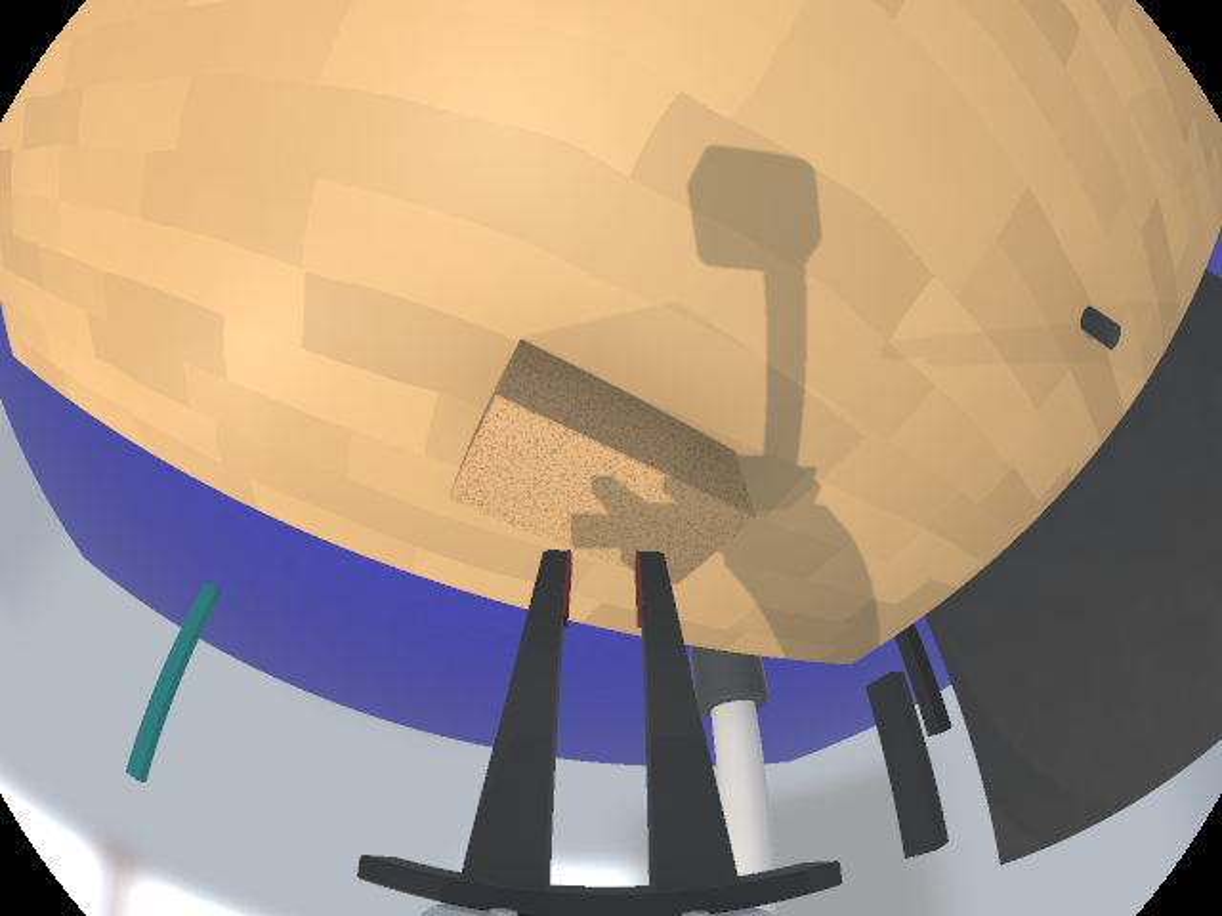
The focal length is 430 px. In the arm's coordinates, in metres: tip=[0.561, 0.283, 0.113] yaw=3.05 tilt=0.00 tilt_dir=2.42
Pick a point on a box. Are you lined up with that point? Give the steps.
Box: at (600, 468)
Where the gripper would land: (604, 459)
Error right in the picture ≈ -0.002 m
Error up in the picture ≈ -0.004 m
Picture right, in the arm's axes = (cos(yaw), sin(yaw)) = (cos(3.05), sin(3.05)) = (-0.996, 0.091)
Picture up, in the arm's axes = (-sin(yaw), cos(yaw)) = (-0.091, -0.996)
Move = error right · picture right + error up · picture up = -0.002 · (-0.996, 0.091) + (-0.004) · (-0.091, -0.996) = (0.002, 0.004) m
Goal = tip + move = (0.561, 0.283) + (0.002, 0.004) = (0.563, 0.287) m
Distance to move = √(0.002² + 0.004²) = 0.004 m
Lined up (within 0.02 m)? 0.004 < 0.02, so yes
